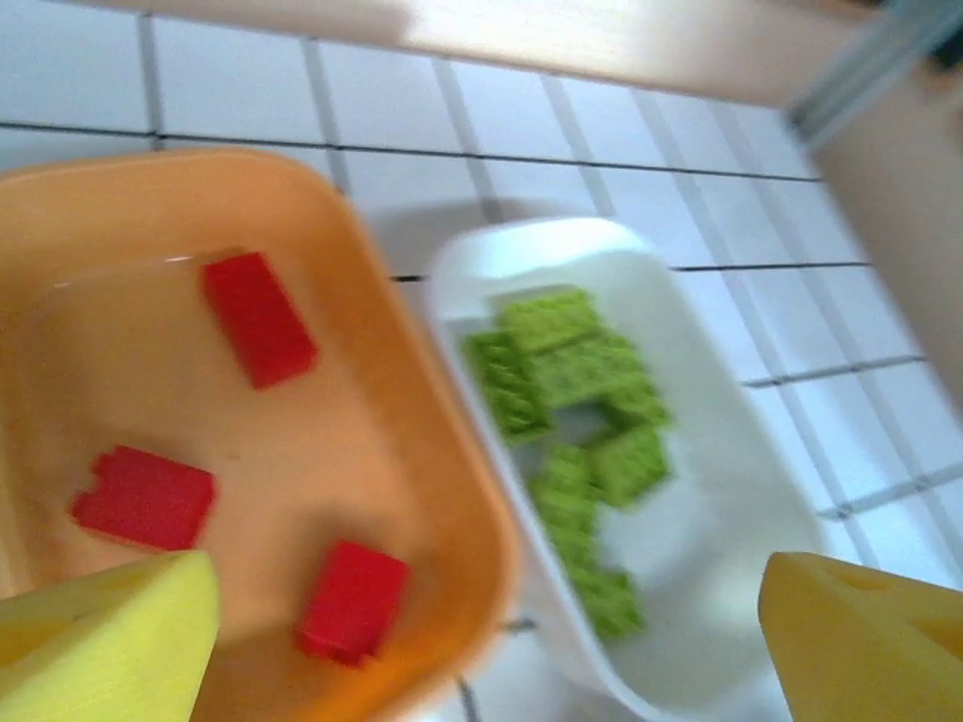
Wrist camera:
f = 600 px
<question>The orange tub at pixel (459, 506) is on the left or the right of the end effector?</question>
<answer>Left</answer>
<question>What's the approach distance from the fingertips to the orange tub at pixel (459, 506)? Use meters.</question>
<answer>0.136 meters</answer>
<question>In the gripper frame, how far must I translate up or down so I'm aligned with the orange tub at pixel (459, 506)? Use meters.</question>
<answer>0.098 meters down</answer>
